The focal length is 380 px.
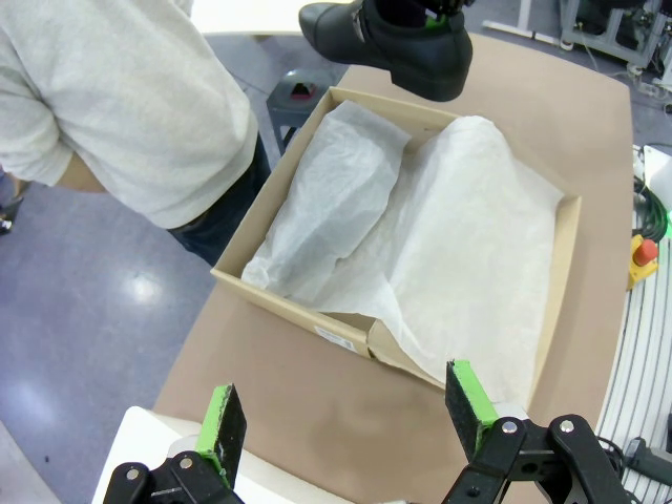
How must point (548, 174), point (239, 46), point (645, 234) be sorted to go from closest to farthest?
point (548, 174), point (645, 234), point (239, 46)

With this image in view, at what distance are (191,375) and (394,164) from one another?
43.6 centimetres

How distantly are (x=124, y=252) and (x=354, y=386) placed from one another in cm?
183.8

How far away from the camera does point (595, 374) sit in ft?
1.396

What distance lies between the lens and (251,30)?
850 millimetres

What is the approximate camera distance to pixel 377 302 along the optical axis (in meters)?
0.398

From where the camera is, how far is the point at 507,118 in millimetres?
616

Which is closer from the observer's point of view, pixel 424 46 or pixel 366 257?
pixel 424 46

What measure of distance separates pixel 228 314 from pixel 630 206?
2.254ft

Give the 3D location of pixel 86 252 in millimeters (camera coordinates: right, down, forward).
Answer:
(-1491, -33, 1940)

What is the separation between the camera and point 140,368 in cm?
159.5

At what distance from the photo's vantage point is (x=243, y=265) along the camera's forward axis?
507mm

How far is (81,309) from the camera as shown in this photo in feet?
5.875

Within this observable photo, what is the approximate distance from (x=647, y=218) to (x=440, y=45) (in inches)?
23.08

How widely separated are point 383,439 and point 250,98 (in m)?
2.037

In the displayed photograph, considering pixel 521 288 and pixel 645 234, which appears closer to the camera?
pixel 521 288

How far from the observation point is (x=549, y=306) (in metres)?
0.450

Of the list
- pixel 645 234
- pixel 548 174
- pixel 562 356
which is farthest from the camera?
pixel 645 234

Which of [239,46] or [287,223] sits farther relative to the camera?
[239,46]

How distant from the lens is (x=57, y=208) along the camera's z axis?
7.093 ft

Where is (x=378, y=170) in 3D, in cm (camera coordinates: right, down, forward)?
(5.6, -11.7, 49.8)

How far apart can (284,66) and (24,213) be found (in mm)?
2274

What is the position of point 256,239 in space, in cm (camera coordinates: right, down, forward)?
(-11.0, -2.5, 51.9)
